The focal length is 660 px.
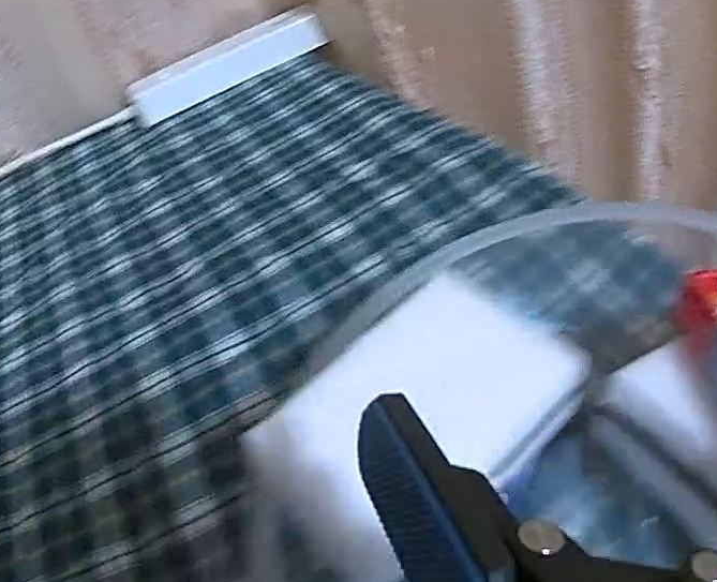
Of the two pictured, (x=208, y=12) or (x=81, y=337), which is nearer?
(x=81, y=337)

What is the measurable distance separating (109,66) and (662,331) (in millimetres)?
475

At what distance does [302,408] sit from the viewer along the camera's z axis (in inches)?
7.40

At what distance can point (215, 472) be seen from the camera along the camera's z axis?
25.4cm

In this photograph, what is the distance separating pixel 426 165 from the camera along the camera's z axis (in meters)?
0.37

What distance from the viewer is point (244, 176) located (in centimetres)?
42.0

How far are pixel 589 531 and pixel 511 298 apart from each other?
4.29 inches

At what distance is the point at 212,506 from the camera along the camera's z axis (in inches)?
9.49

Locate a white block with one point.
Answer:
(422,388)

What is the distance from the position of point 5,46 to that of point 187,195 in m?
0.22

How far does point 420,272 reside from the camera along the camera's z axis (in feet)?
0.85

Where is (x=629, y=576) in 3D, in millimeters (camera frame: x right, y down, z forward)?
(41, 40, 83)

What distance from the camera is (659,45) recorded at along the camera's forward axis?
67.9 centimetres

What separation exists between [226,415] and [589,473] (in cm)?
15.1

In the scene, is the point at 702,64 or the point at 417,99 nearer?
the point at 417,99

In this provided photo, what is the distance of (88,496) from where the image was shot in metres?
0.26

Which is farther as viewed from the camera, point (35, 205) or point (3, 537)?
point (35, 205)

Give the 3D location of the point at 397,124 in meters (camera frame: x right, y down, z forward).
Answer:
(0.027, -0.103, 0.411)
